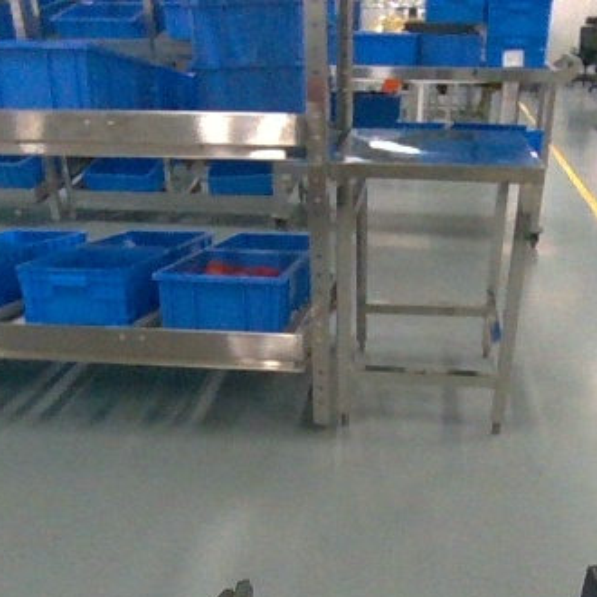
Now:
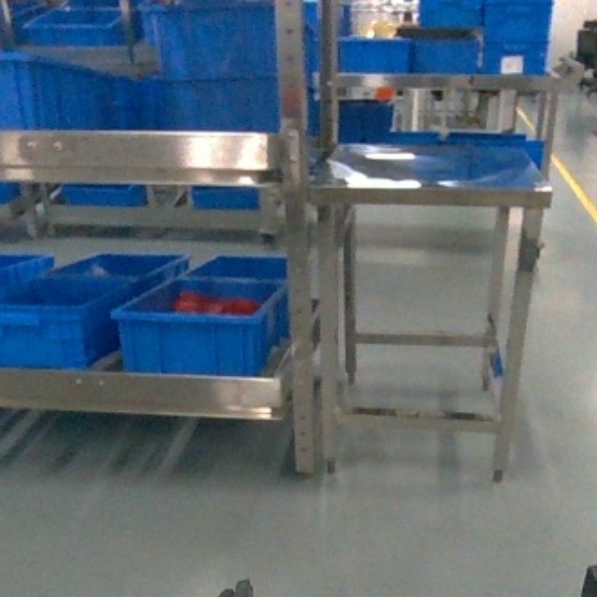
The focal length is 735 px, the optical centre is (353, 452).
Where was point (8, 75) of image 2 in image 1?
[68, 62]
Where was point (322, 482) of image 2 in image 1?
[337, 433]
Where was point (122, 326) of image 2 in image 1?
[161, 286]
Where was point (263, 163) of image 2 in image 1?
[291, 140]
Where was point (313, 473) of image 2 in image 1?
[329, 424]
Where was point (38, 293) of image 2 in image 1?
[79, 263]
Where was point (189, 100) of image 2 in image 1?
[218, 87]
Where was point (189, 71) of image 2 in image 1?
[219, 60]
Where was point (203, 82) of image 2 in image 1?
[233, 70]
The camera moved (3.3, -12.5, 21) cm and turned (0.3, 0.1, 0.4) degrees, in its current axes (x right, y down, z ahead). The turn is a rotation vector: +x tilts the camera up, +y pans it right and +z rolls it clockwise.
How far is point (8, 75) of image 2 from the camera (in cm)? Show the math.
Same point in image 1: (68, 62)
Lens distortion: small
With the camera's turn undone = (68, 62) rotated by (-0.3, -0.1, -0.4) degrees = (65, 69)
Shift in x = 65 - 8 = 57 px
Pixels from centre = 65 - 353 = -288 px
Depth = (focal length * move right - pixels from centre * move ahead) / shift = (735 * 3.3 - (-288) * 21) / 57 = (2425.5 - (-6048)) / 57 = 8473.5 / 57 = 148.7 cm
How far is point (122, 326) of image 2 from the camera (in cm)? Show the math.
Same point in image 1: (161, 286)
Lens distortion: small
With the camera's turn undone = (161, 286) rotated by (-0.3, -0.1, -0.4) degrees = (159, 291)
Shift in x = 159 - 122 = 37 px
Pixels from centre = 159 - 353 = -194 px
Depth = (focal length * move right - pixels from centre * move ahead) / shift = (735 * 3.3 - (-194) * 21) / 37 = (2425.5 - (-4074)) / 37 = 6499.5 / 37 = 175.7 cm
